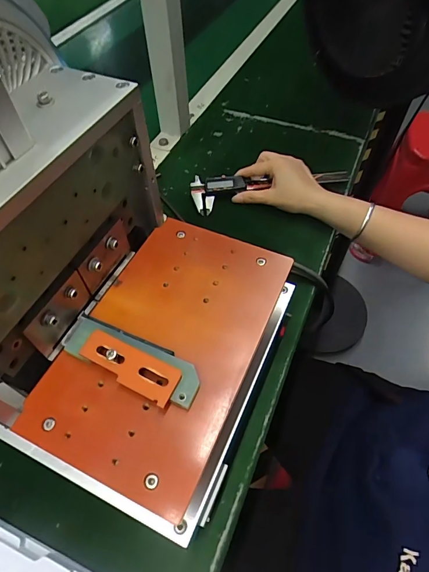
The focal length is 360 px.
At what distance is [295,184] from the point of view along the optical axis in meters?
0.497

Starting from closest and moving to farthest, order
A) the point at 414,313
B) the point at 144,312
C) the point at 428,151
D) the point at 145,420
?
1. the point at 145,420
2. the point at 144,312
3. the point at 428,151
4. the point at 414,313

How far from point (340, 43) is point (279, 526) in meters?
0.722

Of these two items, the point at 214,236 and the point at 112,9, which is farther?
the point at 112,9

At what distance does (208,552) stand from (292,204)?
402 millimetres

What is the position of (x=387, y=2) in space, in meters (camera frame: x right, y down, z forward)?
(0.230, -0.378, 0.483)

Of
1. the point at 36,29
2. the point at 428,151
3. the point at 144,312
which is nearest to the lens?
the point at 144,312

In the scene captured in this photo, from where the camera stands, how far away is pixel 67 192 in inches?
9.48

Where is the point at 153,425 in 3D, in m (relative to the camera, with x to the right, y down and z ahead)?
(-0.044, 0.101, 0.261)

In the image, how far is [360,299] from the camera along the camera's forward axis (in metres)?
1.219

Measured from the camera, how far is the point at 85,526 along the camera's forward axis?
1.044 ft

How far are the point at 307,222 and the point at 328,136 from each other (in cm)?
22.3

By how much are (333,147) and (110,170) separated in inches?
20.26

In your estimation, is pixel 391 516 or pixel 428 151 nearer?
pixel 391 516

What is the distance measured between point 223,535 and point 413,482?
0.553 feet

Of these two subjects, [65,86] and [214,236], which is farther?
[214,236]

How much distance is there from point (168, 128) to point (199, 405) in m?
0.512

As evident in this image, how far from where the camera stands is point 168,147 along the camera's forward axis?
0.627m

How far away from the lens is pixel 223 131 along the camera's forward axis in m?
0.640

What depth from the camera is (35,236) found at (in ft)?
0.745

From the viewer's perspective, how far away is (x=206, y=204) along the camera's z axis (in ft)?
1.777

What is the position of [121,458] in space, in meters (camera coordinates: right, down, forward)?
(-0.064, 0.119, 0.250)

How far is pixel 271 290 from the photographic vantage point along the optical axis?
31.9cm
